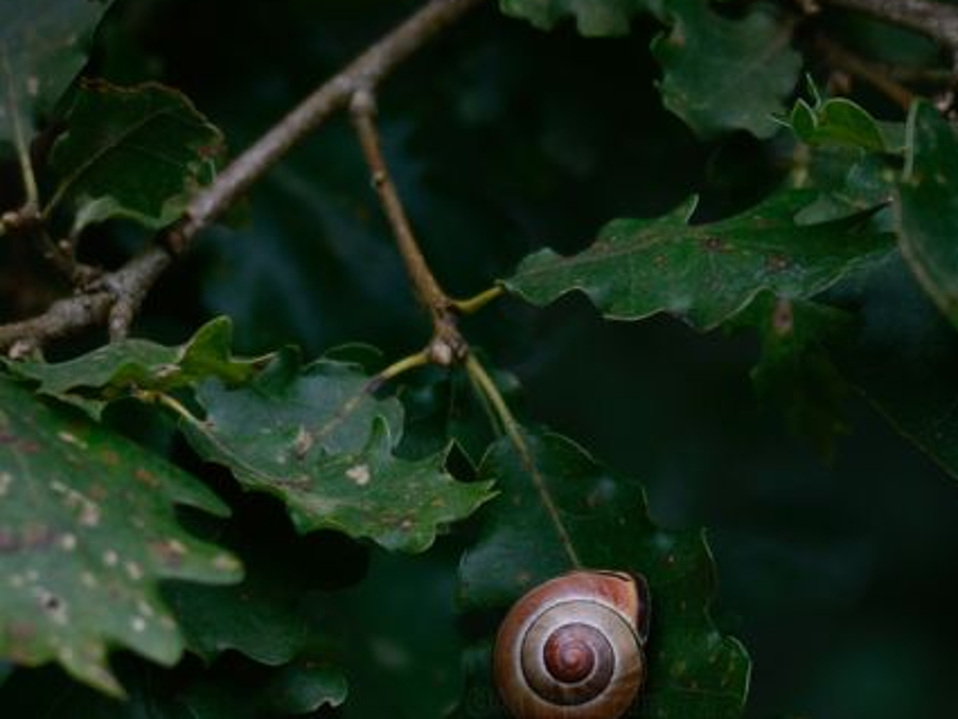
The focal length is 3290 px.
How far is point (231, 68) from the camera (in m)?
0.484
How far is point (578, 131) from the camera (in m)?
0.478
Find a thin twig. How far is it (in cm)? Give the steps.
Location: (445, 312)
Endpoints: (350, 104), (571, 564)
Apparent size = √((571 - 350)² + (564 - 104)²) = 510 px
Physical size ≈ 6.2 cm
Depth = focal length × physical size / apparent size = 3290 × 6.2 / 510 = 40.0 cm
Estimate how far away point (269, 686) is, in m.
0.375
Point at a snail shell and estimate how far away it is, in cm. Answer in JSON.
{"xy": [573, 652], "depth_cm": 36.4}
